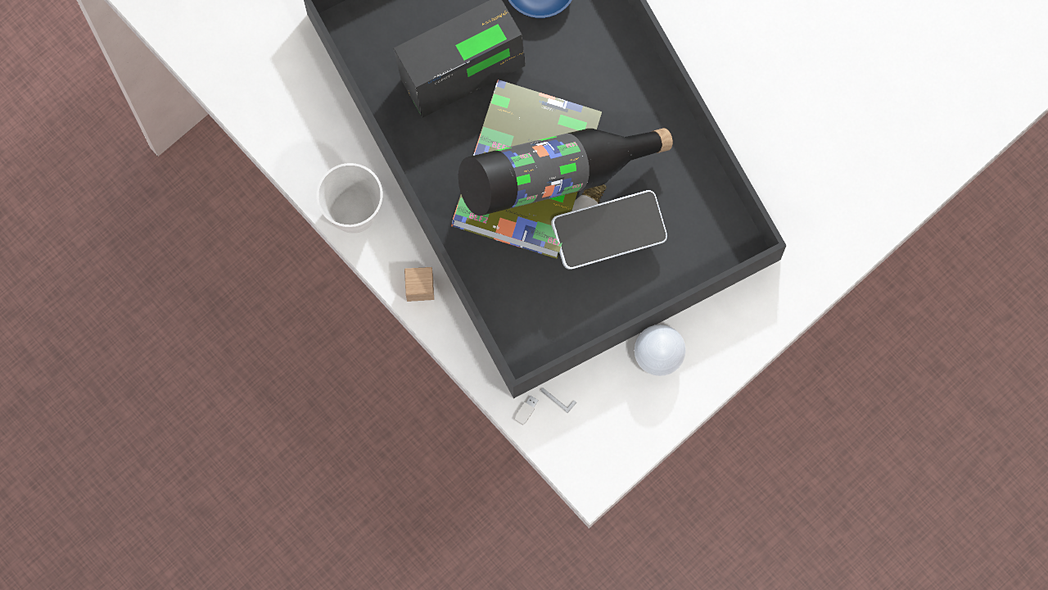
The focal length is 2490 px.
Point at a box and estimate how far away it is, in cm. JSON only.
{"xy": [460, 56], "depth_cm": 324.7}
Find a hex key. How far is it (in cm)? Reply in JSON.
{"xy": [557, 401], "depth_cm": 324.3}
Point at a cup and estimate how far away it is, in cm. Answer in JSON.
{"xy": [350, 197], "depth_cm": 331.0}
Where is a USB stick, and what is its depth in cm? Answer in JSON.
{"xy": [526, 410], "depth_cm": 323.6}
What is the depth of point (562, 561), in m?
4.119
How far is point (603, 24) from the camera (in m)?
3.368
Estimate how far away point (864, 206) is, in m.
3.311
